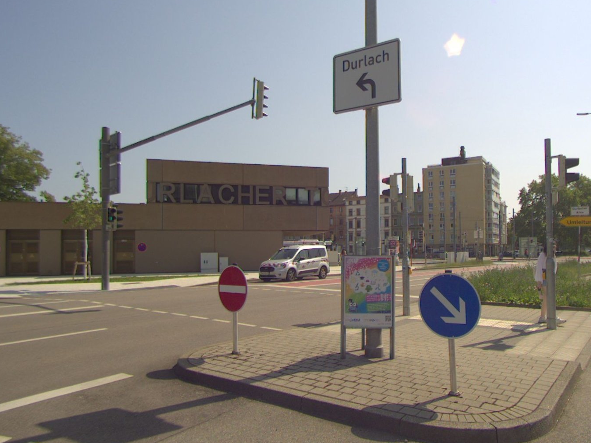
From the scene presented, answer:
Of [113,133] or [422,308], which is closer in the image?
[422,308]

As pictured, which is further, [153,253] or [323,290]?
[153,253]

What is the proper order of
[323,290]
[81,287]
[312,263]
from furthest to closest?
[312,263]
[81,287]
[323,290]

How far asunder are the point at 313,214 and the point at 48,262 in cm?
1773

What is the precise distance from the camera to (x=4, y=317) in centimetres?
961

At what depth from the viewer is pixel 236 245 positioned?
31750 millimetres

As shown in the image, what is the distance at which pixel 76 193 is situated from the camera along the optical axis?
23.2 metres

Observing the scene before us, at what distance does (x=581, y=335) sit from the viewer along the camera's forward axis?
6.92 meters

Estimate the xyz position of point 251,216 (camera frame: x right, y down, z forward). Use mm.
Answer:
(-3117, -333, 32085)

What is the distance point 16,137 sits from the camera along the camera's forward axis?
69.8m

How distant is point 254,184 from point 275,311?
22.8m

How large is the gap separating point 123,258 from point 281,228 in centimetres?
1080

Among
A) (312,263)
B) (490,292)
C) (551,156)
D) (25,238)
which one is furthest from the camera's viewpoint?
(25,238)

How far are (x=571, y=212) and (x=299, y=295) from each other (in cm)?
1010

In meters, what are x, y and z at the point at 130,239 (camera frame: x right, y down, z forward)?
(-11.01, 1.22, 30.57)

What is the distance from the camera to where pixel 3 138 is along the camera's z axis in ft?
224

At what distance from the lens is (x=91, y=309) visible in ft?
35.1

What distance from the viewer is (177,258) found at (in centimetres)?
3089

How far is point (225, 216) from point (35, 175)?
5226 centimetres

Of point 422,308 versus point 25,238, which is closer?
point 422,308

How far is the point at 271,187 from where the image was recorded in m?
32.5

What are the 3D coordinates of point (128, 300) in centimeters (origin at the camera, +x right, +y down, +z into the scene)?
(-457, 210, 1248)

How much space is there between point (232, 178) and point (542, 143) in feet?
84.4
